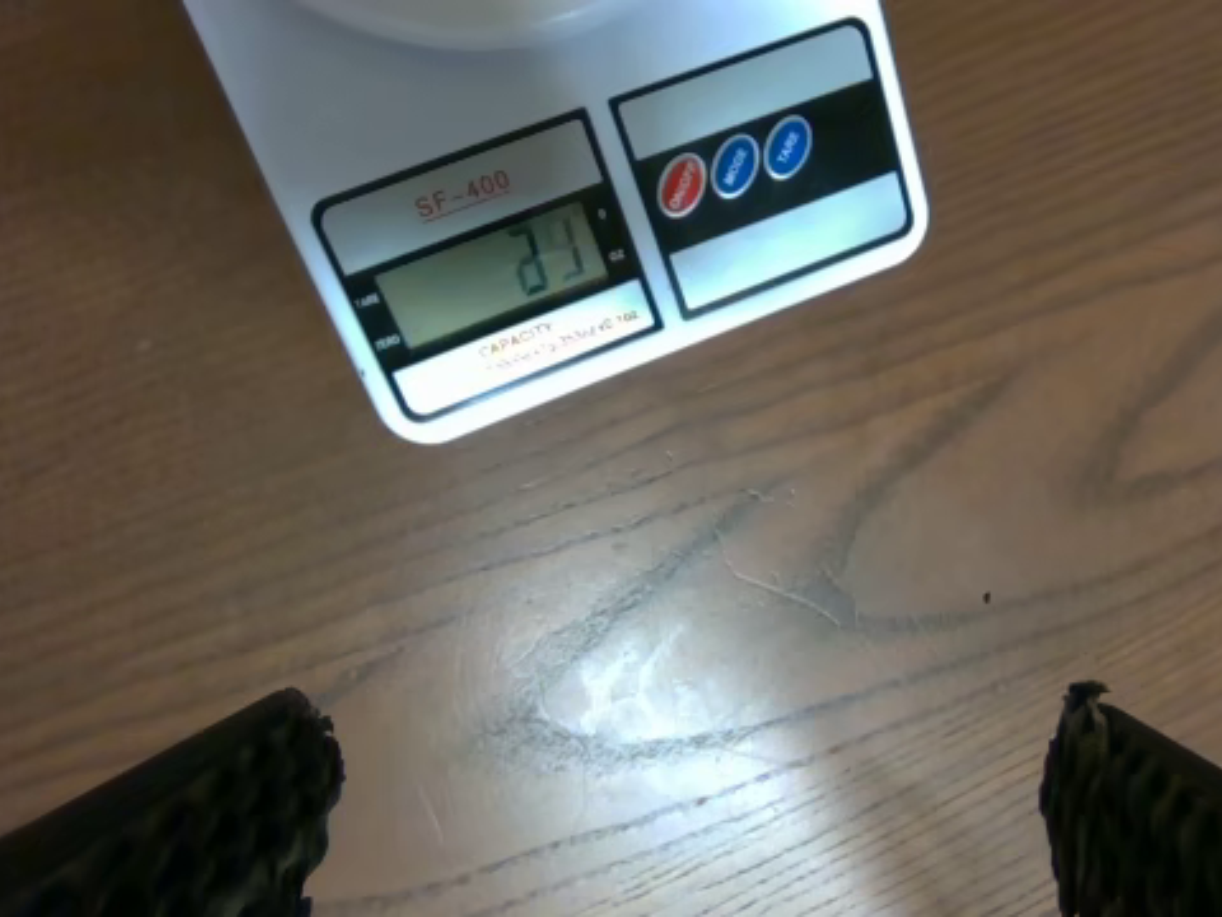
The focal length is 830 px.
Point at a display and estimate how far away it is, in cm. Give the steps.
Location: (530, 263)
Opposite edges: (393, 314), (594, 239)
Size in the image = √((594 - 393)² + (314 - 239)²) = 215 px
Real size ≈ 5.1 cm
Depth = focal length × real size / size in the image = 830 × 5.1 / 215 = 19.7 cm
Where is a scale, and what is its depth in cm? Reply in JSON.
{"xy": [571, 192], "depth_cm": 19.6}
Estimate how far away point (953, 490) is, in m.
0.25
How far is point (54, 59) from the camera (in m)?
0.19
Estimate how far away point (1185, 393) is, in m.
0.26
